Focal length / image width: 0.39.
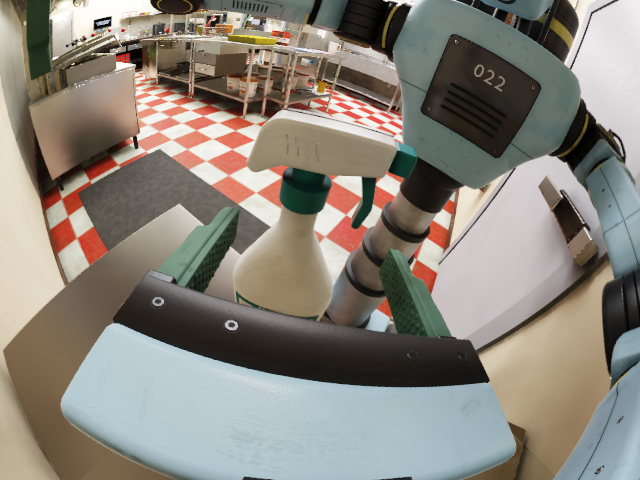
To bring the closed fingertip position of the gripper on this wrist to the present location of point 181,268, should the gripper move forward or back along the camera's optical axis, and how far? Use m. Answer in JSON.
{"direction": "back", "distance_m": 0.070}

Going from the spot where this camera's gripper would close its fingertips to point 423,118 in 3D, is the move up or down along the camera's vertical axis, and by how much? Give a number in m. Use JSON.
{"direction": "up", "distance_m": 0.186}

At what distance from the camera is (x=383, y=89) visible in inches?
175.69

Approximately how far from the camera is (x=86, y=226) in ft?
3.752

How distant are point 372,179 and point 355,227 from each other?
41 mm

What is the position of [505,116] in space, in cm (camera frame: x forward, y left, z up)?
(23.5, -24.8, 16.5)

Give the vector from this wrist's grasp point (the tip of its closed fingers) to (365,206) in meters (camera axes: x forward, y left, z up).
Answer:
(0.005, -0.034, 0.024)

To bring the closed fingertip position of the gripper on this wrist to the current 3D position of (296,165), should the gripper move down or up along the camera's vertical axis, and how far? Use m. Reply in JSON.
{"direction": "up", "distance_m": 0.045}

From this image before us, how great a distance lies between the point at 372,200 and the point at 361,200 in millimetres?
12

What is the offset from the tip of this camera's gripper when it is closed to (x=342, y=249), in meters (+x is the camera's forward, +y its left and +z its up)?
(1.417, -0.148, -0.059)

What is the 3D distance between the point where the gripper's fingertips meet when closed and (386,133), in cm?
7.9

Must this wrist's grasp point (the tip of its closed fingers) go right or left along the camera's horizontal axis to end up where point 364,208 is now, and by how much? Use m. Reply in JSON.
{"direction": "right", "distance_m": 0.033}

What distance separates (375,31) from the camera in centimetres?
30.4

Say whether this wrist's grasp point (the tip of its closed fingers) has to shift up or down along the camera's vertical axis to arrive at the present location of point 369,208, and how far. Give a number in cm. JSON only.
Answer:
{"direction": "up", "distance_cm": 2.2}

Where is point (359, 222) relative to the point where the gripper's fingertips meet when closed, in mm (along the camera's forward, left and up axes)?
(15, -31, 14)

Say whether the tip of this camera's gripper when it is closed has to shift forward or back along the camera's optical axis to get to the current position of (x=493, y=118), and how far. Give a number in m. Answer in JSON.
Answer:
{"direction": "forward", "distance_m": 0.096}

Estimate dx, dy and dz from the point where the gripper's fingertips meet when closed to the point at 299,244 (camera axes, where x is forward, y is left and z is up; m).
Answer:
(0.031, 0.011, -0.002)

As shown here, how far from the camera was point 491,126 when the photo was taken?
25.8 cm

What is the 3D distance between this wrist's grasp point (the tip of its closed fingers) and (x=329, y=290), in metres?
0.094
